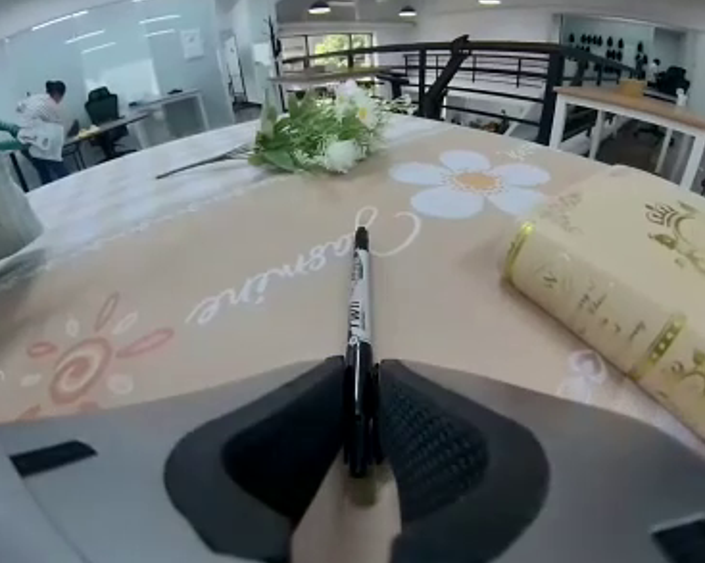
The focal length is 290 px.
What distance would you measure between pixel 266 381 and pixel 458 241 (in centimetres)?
15.1

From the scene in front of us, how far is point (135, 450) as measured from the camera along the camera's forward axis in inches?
4.18

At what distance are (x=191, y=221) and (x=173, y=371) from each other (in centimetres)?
16.3

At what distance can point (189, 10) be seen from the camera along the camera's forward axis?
284.6 cm

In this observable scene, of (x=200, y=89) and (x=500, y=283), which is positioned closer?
(x=500, y=283)

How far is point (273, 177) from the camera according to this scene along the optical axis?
0.312 metres

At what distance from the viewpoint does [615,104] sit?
930 millimetres

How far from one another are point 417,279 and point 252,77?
5537 millimetres

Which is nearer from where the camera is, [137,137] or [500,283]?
[500,283]

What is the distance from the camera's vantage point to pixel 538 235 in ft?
0.435

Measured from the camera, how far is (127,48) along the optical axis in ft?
8.851

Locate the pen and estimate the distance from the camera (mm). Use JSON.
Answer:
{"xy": [360, 314], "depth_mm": 146}

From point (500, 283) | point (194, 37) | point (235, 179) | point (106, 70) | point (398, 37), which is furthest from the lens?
point (398, 37)

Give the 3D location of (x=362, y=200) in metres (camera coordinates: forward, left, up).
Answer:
(0.254, -0.009, 0.072)

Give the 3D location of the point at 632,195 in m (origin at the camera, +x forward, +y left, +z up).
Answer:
(0.138, -0.185, 0.047)

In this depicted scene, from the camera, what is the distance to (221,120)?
403.2 cm

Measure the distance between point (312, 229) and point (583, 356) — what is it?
194 mm

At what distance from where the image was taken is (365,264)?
178 mm
